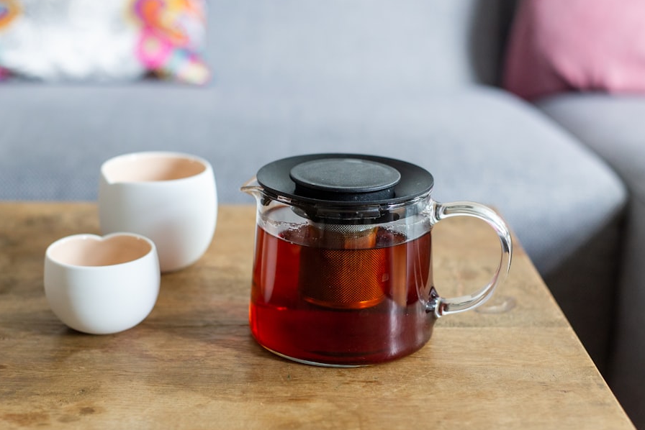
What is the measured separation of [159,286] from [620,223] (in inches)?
29.6

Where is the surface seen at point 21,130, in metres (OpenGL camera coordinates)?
(-0.49, 0.14, -1.19)

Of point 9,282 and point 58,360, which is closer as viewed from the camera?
point 58,360

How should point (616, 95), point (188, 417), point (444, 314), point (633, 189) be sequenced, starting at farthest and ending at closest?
point (616, 95) → point (633, 189) → point (444, 314) → point (188, 417)

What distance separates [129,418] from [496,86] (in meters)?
1.42

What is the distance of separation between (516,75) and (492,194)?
25.3 inches

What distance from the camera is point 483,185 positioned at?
43.6 inches

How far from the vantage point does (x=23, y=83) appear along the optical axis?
58.6 inches

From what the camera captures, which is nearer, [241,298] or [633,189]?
[241,298]

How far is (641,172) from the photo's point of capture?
110 centimetres

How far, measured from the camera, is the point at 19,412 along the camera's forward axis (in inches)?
19.2

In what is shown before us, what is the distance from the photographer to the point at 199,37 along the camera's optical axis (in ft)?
5.02

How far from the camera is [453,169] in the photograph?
3.70ft

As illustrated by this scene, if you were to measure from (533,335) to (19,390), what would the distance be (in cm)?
40

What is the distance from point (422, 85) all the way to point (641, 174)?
624 millimetres

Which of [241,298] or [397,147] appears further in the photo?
[397,147]

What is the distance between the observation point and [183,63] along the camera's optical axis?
1.50 m

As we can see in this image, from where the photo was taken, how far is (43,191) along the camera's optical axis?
1110mm

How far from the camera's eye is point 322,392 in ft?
1.69

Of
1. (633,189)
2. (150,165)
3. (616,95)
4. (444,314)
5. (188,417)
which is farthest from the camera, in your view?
(616,95)

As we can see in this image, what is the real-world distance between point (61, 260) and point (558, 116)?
1.16 meters

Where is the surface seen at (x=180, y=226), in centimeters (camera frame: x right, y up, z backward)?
(-13, -1, -68)

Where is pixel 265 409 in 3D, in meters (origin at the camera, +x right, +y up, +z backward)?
(-0.04, -0.13, -0.49)
